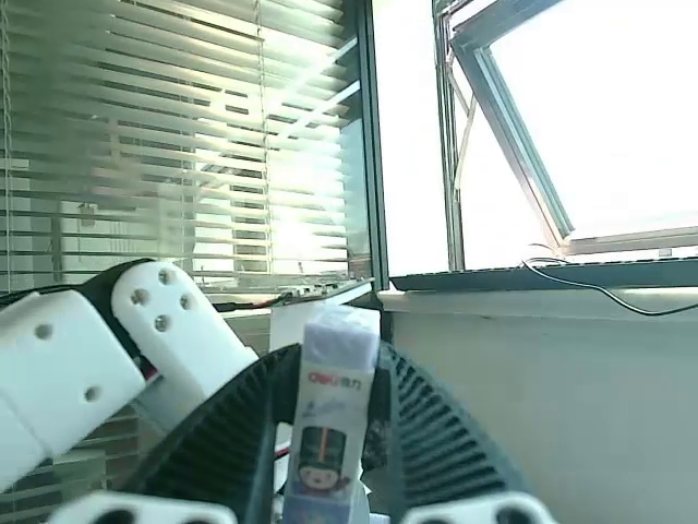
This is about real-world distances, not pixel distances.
[INFO] point-to-point distance the point at (297, 35)–the point at (648, 464): 71.9 centimeters.
[INFO] point-to-point distance the eraser @ (333, 415)–the point at (469, 173): 83.6 centimeters.
[INFO] point-to-point distance the point at (490, 405)–the point at (344, 409): 55.5 centimeters.
[INFO] point-to-point distance the point at (621, 163)–the point at (402, 23): 43.8 centimeters.
[INFO] closest between the eraser @ (333, 415) and the point at (297, 35): The eraser @ (333, 415).
[INFO] the point at (344, 409) range from camera: 11.5 centimeters.
[INFO] less depth (the point at (621, 163) vs the point at (490, 405)): The point at (490, 405).
[INFO] sensor-to-point at (648, 464) distance: 46.5 centimeters.
